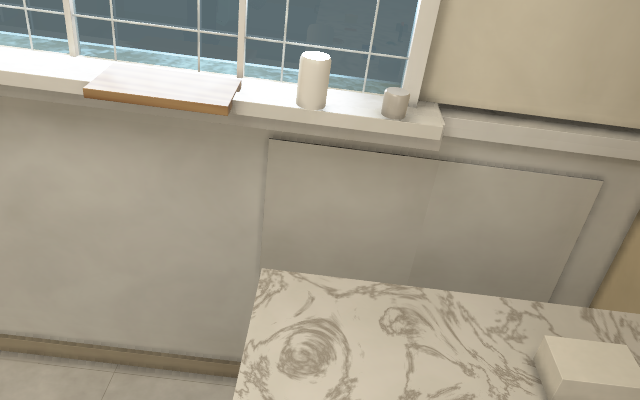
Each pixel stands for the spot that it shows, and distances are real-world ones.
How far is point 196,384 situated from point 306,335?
1.108 metres

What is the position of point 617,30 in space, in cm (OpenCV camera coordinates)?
(80.7, -46.0, 145.6)

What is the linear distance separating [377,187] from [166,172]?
0.692m

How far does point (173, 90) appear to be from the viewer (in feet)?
4.506

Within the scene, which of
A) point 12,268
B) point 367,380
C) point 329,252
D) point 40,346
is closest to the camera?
point 367,380

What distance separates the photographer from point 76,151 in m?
1.736

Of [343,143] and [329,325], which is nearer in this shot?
[329,325]

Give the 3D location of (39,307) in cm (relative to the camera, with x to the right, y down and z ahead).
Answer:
(-110.5, 42.4, 211.6)

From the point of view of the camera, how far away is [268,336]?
128.1 centimetres

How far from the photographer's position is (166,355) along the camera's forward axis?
2.210 m

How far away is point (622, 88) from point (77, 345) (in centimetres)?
217.7

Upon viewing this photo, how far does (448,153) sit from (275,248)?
2.217 ft

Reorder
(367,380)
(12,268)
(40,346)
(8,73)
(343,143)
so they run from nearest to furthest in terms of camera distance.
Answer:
1. (367,380)
2. (8,73)
3. (343,143)
4. (12,268)
5. (40,346)

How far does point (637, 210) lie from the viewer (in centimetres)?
175.1

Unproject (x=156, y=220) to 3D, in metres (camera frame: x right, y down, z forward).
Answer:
(-0.568, 0.071, 1.866)

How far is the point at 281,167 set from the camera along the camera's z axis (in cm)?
171.7

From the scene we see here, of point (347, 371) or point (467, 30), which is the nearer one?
point (347, 371)

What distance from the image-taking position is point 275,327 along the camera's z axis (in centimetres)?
130.8

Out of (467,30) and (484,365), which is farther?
(467,30)

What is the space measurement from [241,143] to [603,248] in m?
1.273

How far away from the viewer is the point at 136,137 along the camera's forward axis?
5.573 ft

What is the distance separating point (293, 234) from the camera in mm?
1854

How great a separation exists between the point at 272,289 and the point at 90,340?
46.40 inches
